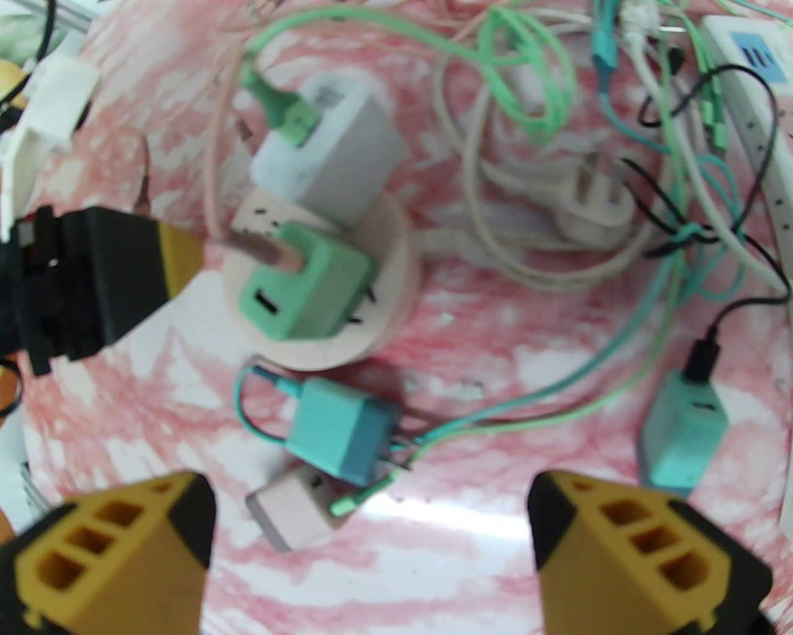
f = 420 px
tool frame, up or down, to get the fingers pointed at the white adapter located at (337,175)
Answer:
It's up in the gripper's frame.
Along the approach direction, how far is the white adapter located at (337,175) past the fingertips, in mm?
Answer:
92 mm more.
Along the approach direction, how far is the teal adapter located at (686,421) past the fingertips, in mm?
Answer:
20 mm more.
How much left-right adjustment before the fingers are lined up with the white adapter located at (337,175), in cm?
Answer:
Approximately 1.5 cm left.
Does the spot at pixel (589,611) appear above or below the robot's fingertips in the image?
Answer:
In the image, the spot at pixel (589,611) is below the robot's fingertips.
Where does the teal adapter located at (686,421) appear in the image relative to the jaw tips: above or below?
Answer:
The teal adapter located at (686,421) appears above the jaw tips in the image.
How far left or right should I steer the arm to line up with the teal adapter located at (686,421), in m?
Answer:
It comes to 0.111 m right.
